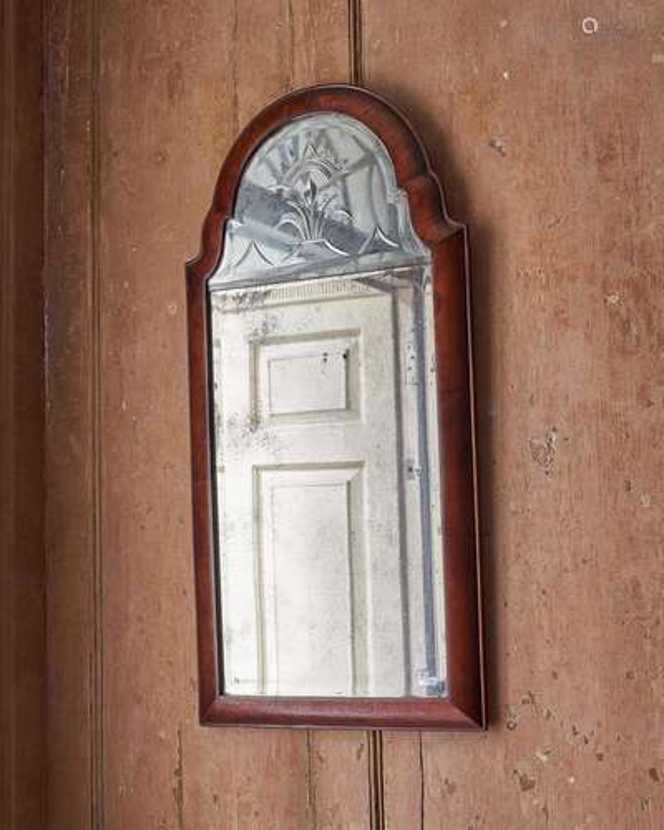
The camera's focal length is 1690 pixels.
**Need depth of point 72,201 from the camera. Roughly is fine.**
2.7 m

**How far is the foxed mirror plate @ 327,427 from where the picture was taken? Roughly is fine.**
2.5 m

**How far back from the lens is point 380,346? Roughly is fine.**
2.5 m

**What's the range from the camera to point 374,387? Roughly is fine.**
2.5 m

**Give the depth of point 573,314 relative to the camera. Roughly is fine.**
2.4 m

